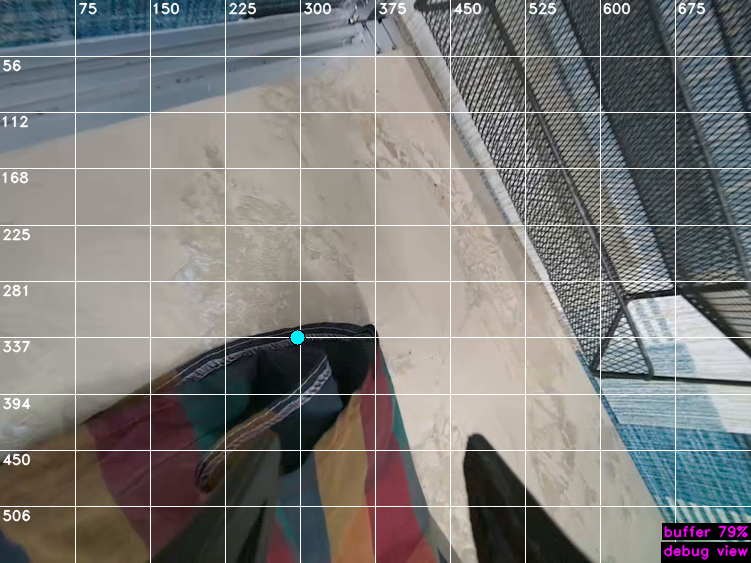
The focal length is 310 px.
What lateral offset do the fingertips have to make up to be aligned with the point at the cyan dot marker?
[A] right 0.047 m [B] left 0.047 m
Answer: [B]
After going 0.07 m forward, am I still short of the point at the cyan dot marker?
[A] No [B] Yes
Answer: [B]
